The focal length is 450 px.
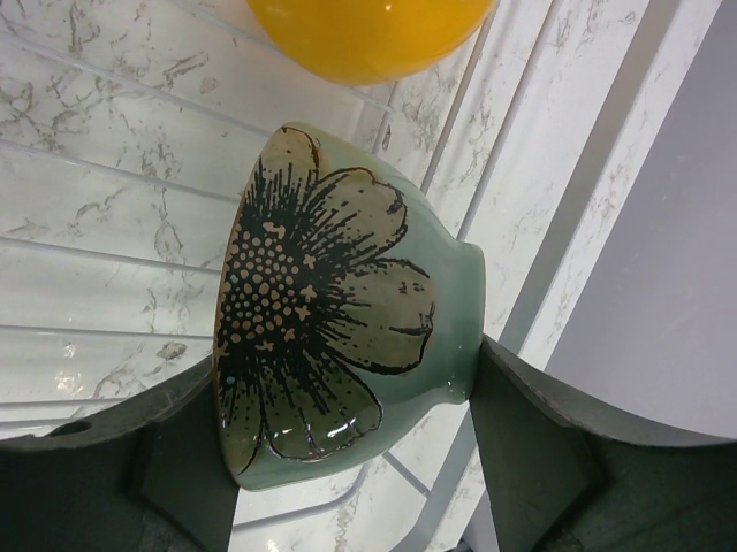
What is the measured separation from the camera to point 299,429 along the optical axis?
103 mm

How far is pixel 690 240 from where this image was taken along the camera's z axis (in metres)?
0.412

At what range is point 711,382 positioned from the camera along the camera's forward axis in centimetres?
38.8

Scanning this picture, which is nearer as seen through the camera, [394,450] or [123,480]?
[123,480]

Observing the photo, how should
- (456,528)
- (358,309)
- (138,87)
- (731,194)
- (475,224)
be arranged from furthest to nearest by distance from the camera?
(456,528) > (731,194) > (475,224) > (138,87) > (358,309)

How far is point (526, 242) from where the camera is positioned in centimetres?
34.1

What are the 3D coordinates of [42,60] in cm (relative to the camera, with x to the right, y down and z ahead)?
(-10.8, -7.2, 14.9)

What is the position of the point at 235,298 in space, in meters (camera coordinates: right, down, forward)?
(-0.030, 0.005, 0.103)

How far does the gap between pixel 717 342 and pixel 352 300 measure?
42.0 centimetres

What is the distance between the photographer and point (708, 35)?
41.4cm

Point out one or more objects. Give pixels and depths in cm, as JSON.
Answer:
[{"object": "mint bowl", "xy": [346, 311], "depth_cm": 10.7}, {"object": "yellow-orange bowl", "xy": [369, 29], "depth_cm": 14.4}]

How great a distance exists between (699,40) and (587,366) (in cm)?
30.7

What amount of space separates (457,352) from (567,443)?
52mm

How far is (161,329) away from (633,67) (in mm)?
213

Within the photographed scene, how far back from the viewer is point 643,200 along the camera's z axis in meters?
0.445

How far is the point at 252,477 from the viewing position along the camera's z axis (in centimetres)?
10.6

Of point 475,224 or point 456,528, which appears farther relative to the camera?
point 456,528

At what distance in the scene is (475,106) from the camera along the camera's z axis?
0.858 ft
